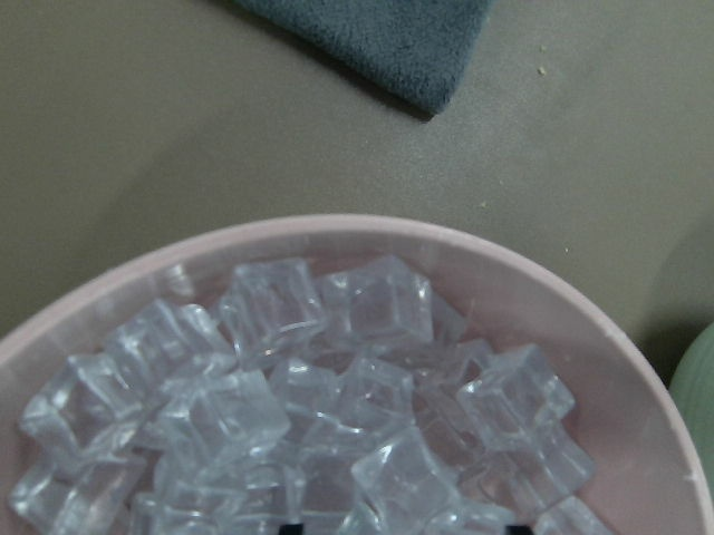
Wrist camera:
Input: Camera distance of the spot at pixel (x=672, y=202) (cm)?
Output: About 25.6 centimeters from the camera.
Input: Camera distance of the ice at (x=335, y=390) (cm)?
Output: About 16.4 centimeters from the camera.
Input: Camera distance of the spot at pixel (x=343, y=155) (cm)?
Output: About 21.2 centimeters from the camera.
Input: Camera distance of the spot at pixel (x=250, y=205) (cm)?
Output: About 20.2 centimeters from the camera.
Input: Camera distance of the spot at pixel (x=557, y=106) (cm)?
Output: About 23.9 centimeters from the camera.
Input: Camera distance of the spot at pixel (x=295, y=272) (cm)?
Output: About 16.6 centimeters from the camera.
